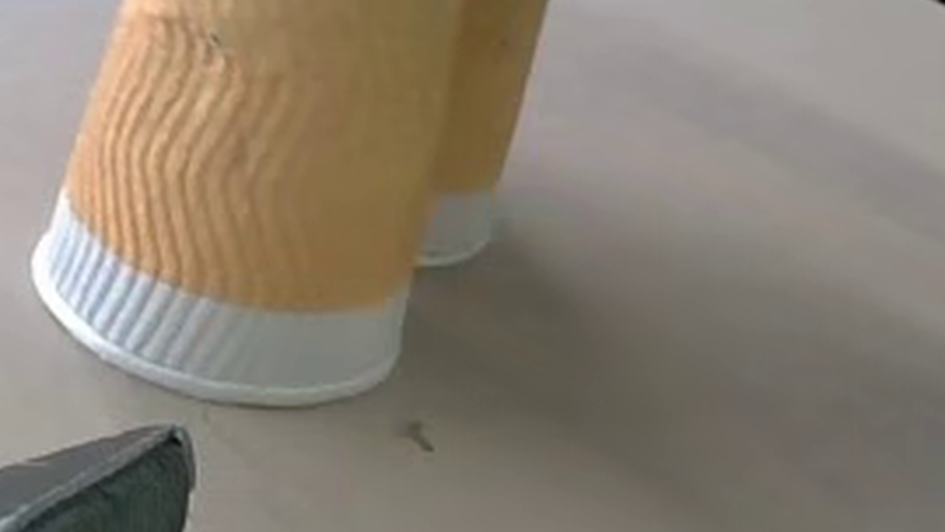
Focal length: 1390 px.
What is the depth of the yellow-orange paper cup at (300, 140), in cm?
24.4
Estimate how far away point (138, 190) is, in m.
0.239
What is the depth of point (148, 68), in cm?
23.2
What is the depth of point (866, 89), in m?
0.551
